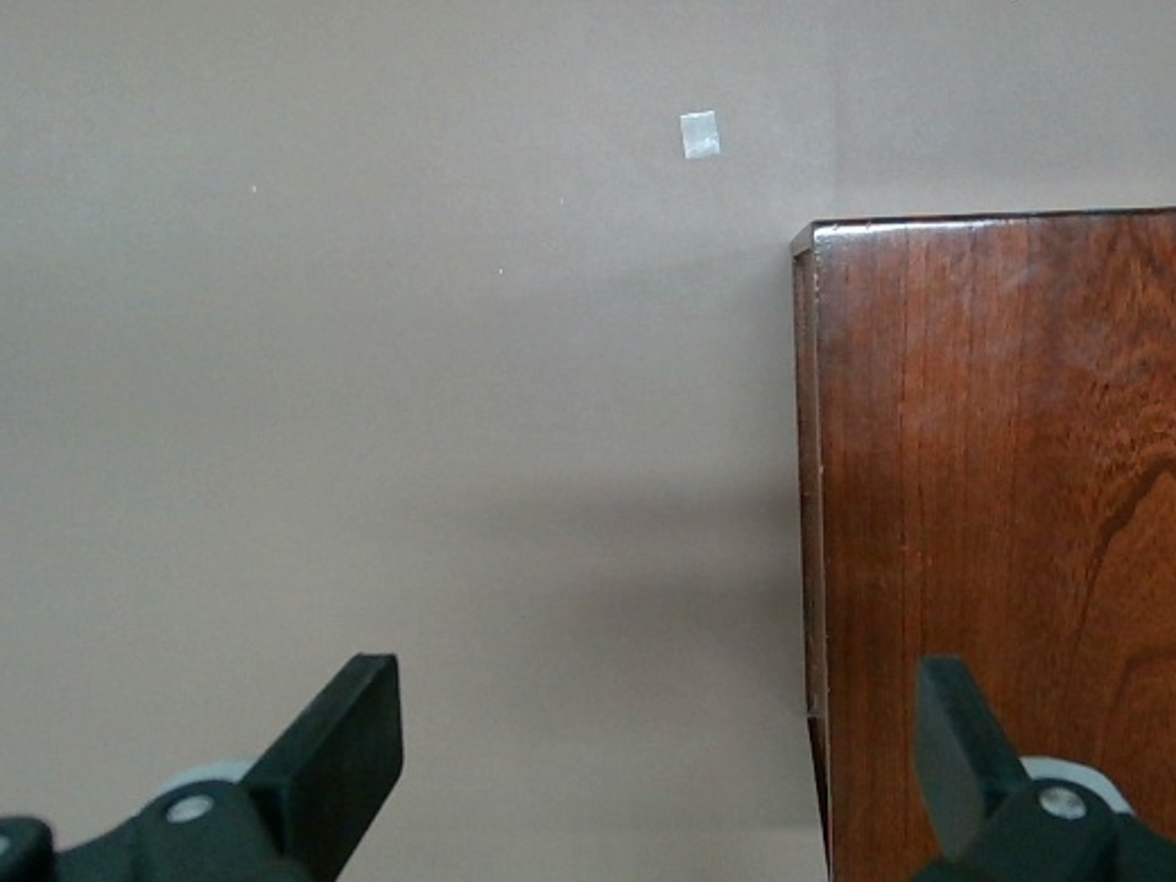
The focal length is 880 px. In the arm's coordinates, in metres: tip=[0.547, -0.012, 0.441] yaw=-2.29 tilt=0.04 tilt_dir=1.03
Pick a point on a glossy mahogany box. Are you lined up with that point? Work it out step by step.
Glossy mahogany box: pixel (1095, 428)
Where the gripper would land: (726, 376)
Error right in the picture ≈ 0.173 m
Error up in the picture ≈ 0.000 m
Picture right, in the arm's axes = (cos(yaw), sin(yaw)) = (cos(-2.29), sin(-2.29)) = (-0.659, -0.752)
Picture up, in the arm's axes = (-sin(yaw), cos(yaw)) = (0.752, -0.659)
Move = error right × picture right + error up × picture up = 0.173 × (-0.659, -0.752) + 0.000 × (0.752, -0.659) = (-0.114, -0.130) m
New position = tip + move = (0.547, -0.012) + (-0.114, -0.130) = (0.433, -0.142) m
Distance to move = √((-0.114)² + (-0.130)²) = 0.173 m
Lined up (within 0.02 m)? 0.173 ≥ 0.02, so no
